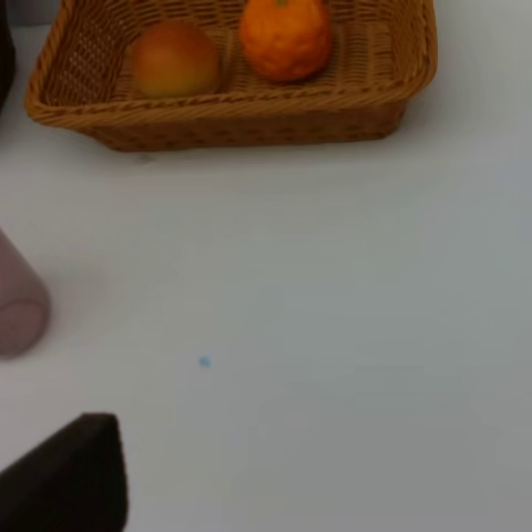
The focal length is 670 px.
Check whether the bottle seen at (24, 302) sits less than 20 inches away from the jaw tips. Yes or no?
Yes

